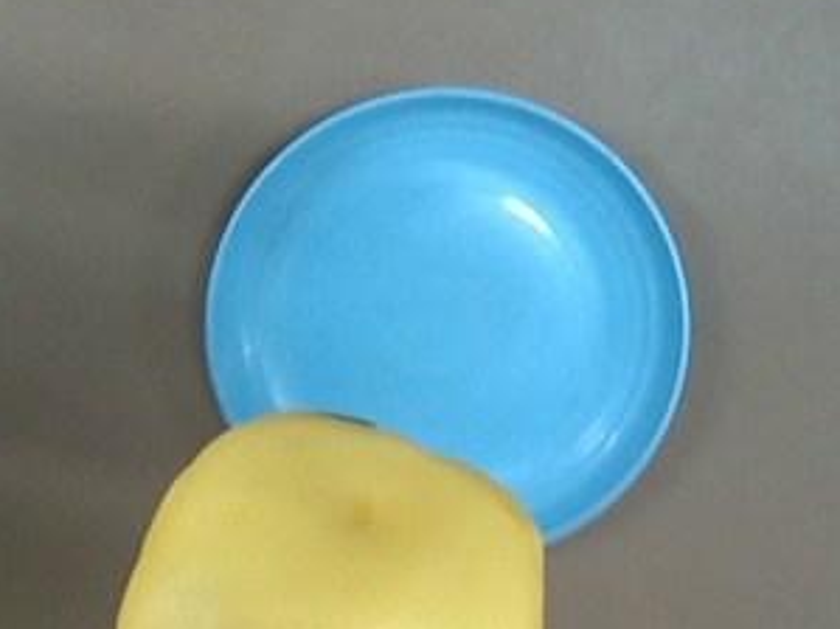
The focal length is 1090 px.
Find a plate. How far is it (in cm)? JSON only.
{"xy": [445, 268], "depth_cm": 45.3}
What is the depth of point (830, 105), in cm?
43.5
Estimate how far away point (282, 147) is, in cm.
45.5
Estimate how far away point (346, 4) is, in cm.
44.1
